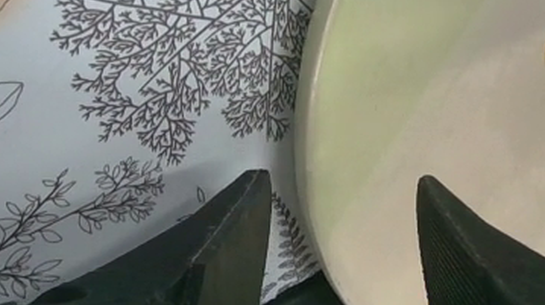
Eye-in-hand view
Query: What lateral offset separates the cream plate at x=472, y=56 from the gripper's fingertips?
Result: 4.9 cm to the right
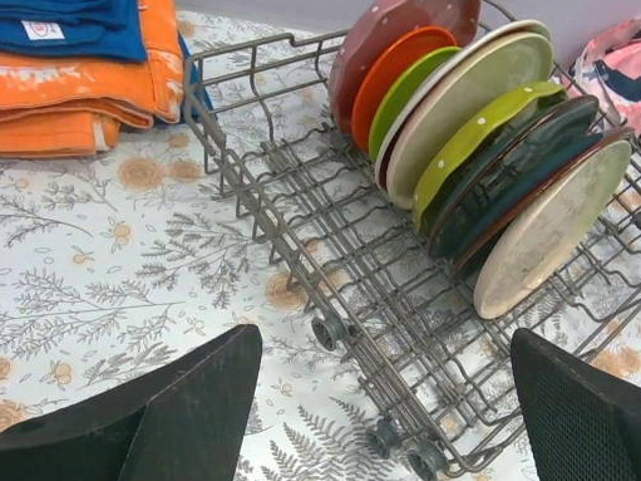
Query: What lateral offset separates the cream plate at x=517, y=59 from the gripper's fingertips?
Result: 11.8 cm to the right
